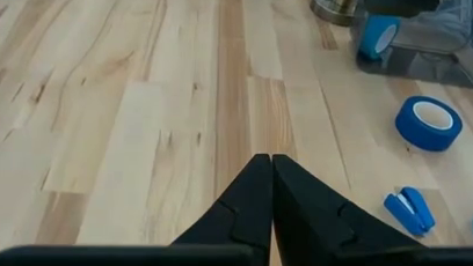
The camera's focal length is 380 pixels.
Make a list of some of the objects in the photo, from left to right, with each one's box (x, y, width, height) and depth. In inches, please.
dark blue tape roll: [359, 15, 41, 45]; 17.6 in
blue stapler: [384, 187, 51, 49]; 12.3 in
dark blue tape roll: [395, 96, 68, 56]; 15.5 in

